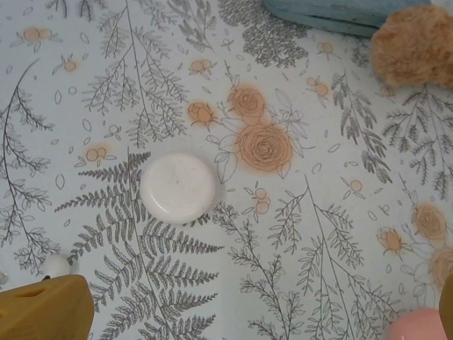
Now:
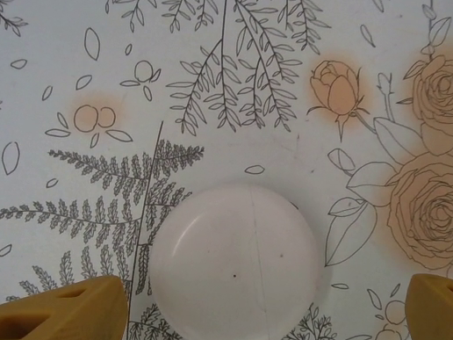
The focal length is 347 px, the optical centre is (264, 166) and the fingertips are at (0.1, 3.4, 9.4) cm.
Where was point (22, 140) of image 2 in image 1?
[64, 172]
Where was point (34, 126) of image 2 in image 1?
[68, 165]
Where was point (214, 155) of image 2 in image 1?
[155, 153]
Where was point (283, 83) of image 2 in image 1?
[176, 117]
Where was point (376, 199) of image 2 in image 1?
[233, 150]
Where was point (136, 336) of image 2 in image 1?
[142, 241]
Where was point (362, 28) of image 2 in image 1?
[203, 88]
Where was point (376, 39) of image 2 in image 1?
[210, 90]
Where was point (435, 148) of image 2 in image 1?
[251, 123]
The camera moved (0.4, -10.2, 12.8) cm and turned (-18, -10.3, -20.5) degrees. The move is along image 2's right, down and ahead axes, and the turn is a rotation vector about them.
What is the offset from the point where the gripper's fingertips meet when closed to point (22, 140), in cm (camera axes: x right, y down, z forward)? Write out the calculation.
Same point in image 1: (64, 172)
Lens distortion: small
Without the rotation = (64, 172) rotated by (18, 10.3, 20.5) degrees = (158, 5)
Disparity in x = 158 - 22 = 136 px
Pixels from centre = 158 - 264 = -106 px
Depth = (focal length * move right - pixels from centre * move ahead) / disparity = (347 * 0.4 - (-106) * 12.8) / 136 = (138.8 - (-1356.8)) / 136 = 1495.6 / 136 = 11.0 cm
Right of the camera = (x - centre x) * depth / focal length = (22 - 264) * 11.0 / 347 = -7.7 cm
Down from the camera = (y - centre y) * depth / focal length = (140 - 166) * 11.0 / 347 = -0.8 cm
Offset = (right, down, depth) - fingertips = (-7.7, -0.8, 11.0) - (0.1, 3.4, 9.4) = (-7.8, -4.2, 1.6) cm
Would the fingertips close on that exact spot? no
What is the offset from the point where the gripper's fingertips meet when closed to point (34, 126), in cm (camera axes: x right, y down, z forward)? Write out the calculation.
Same point in image 1: (68, 165)
Lens distortion: small
Without the rotation = (68, 165) rotated by (18, 10.3, 20.5) degrees = (163, -1)
Disparity in x = 163 - 34 = 129 px
Pixels from centre = 163 - 264 = -101 px
Depth = (focal length * move right - pixels from centre * move ahead) / disparity = (347 * 0.4 - (-101) * 12.8) / 129 = (138.8 - (-1292.8)) / 129 = 1431.6 / 129 = 11.1 cm
Right of the camera = (x - centre x) * depth / focal length = (34 - 264) * 11.1 / 347 = -7.4 cm
Down from the camera = (y - centre y) * depth / focal length = (126 - 166) * 11.1 / 347 = -1.3 cm
Offset = (right, down, depth) - fingertips = (-7.4, -1.3, 11.1) - (0.1, 3.4, 9.4) = (-7.5, -4.7, 1.7) cm
Would the fingertips close on that exact spot? no
